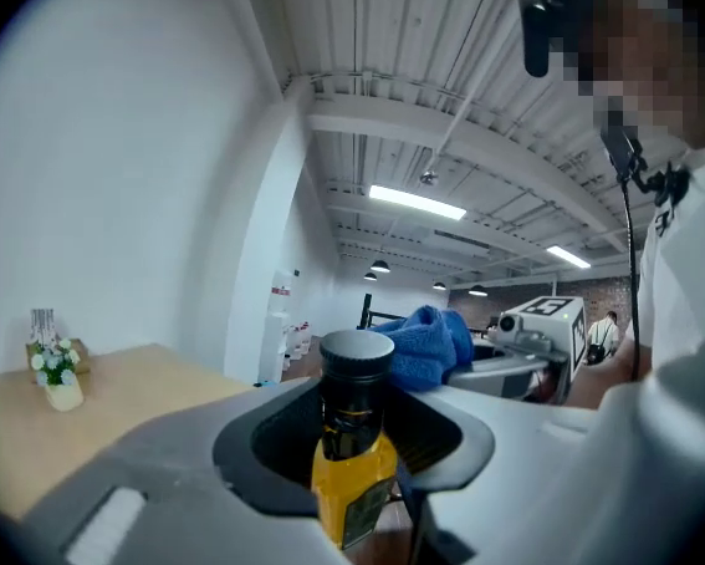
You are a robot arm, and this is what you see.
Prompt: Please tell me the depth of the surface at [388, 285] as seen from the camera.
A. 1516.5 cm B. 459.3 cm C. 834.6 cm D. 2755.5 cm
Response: B

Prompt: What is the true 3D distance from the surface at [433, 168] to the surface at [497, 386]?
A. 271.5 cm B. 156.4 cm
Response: A

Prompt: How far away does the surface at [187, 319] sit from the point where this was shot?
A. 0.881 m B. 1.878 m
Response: A

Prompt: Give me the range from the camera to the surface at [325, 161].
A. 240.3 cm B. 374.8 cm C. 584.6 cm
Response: A

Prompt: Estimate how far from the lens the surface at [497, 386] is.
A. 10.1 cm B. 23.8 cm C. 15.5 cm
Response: A

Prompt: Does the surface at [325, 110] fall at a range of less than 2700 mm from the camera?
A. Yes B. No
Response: A

